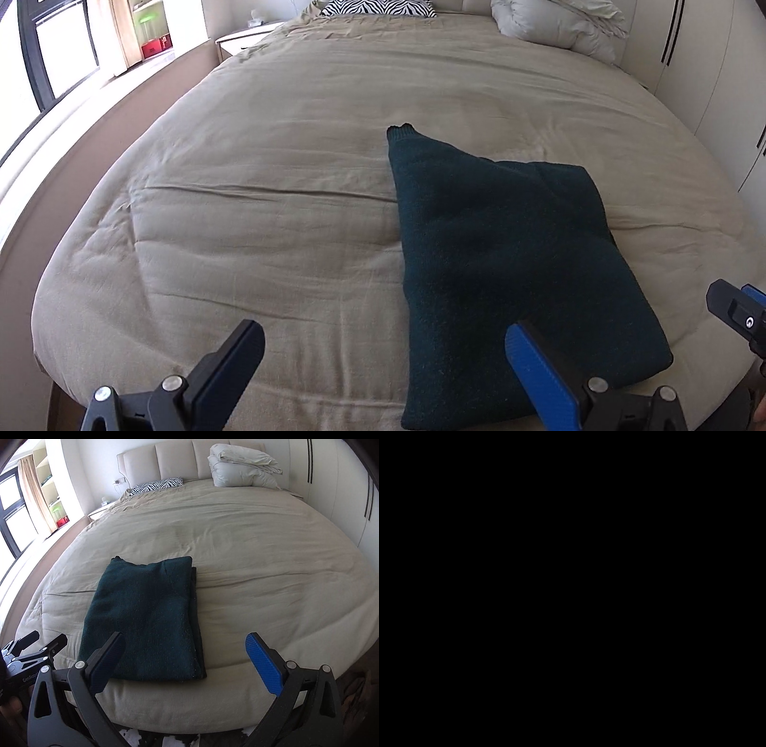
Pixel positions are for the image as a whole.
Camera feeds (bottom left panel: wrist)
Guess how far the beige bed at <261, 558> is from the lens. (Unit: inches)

The camera is 16.5in from the beige bed at <261, 558>.

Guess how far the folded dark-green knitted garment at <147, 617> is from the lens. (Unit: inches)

The camera is 11.0in from the folded dark-green knitted garment at <147, 617>.

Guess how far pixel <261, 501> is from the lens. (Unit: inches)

The camera is 30.7in from pixel <261, 501>.

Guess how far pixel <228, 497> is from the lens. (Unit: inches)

The camera is 32.6in from pixel <228, 497>.

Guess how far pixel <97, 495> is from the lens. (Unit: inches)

The camera is 65.7in from pixel <97, 495>.

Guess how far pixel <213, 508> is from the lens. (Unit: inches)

The camera is 28.1in from pixel <213, 508>.

